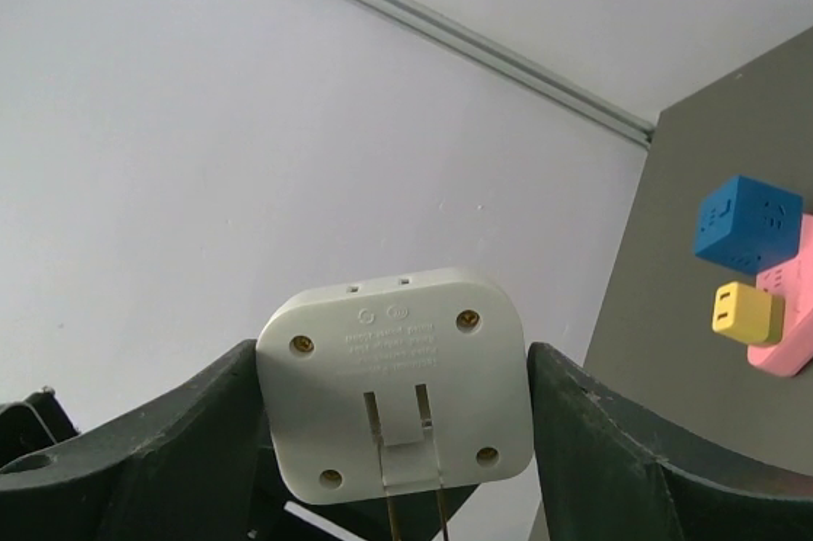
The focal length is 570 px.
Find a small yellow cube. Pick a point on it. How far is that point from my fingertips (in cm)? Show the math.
Where the fingertips would meet: at (401, 354), depth ≈ 14.9 cm
Small yellow cube: at (746, 313), depth ≈ 44.6 cm
Ahead = object depth - fingertip depth = 44.6 - 14.9 = 29.7 cm
Right of the fingertips ≈ 26.5 cm
Down from the fingertips ≈ 0.9 cm
Distance = √(ahead² + right² + down²) = √(29.7² + 26.5² + 0.9²) = 39.8 cm
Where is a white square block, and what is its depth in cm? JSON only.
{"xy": [394, 378], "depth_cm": 13.5}
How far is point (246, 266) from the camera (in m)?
0.757
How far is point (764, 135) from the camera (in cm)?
61.5
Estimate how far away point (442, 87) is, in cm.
83.8
